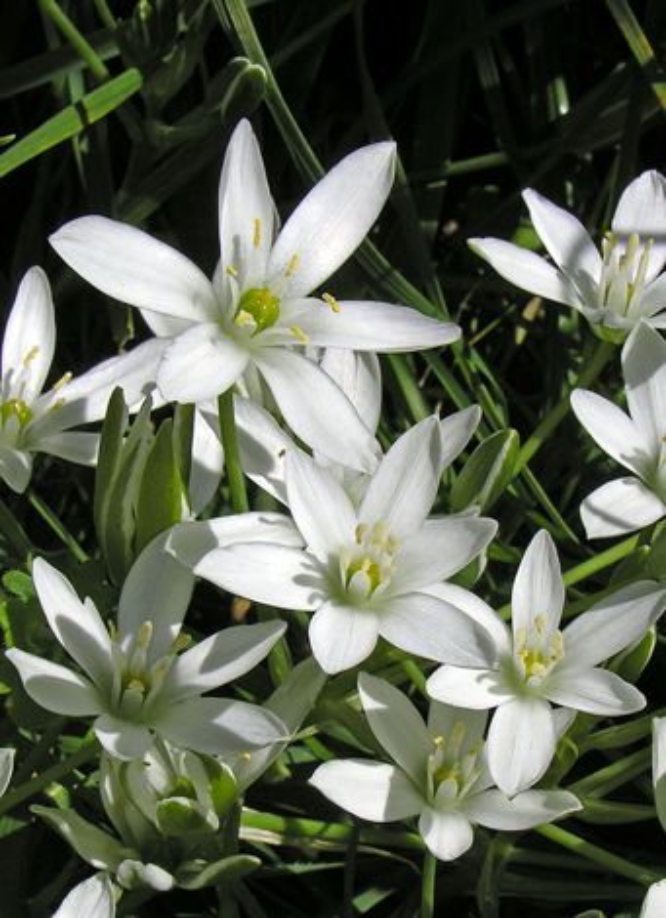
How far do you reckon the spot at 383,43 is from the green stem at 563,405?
It comes to 7.7 cm.
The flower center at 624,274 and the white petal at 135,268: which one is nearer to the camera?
The nearer one is the white petal.
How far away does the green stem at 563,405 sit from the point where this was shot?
17.4 cm or so.
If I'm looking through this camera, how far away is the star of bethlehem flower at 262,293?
I'd estimate 16.1 cm.
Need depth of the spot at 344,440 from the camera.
Looks like 14.9 cm.
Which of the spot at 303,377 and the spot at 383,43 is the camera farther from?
I think the spot at 383,43.
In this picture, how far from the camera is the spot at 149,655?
Its depth is about 15.3 cm.
